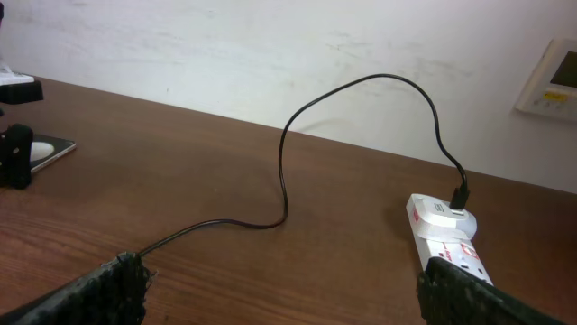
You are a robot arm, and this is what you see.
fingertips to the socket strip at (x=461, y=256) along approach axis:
18 cm.
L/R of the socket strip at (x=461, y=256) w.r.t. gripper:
Right.
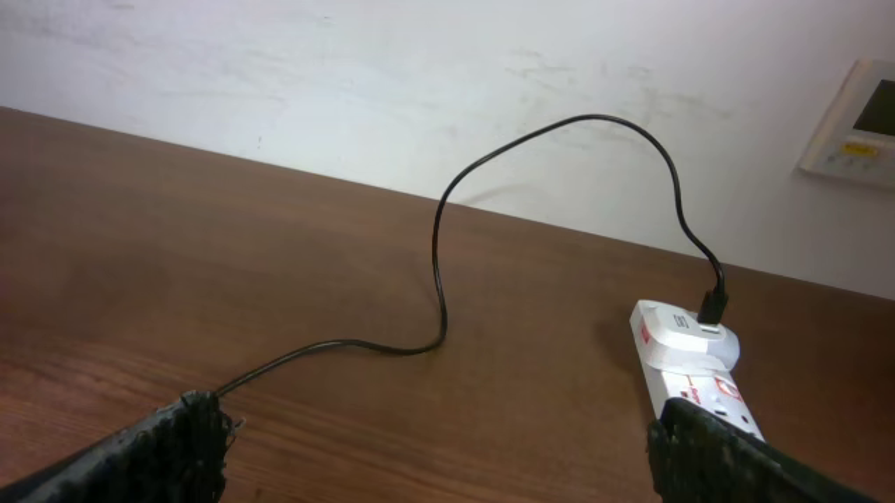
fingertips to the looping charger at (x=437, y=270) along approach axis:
35 cm.
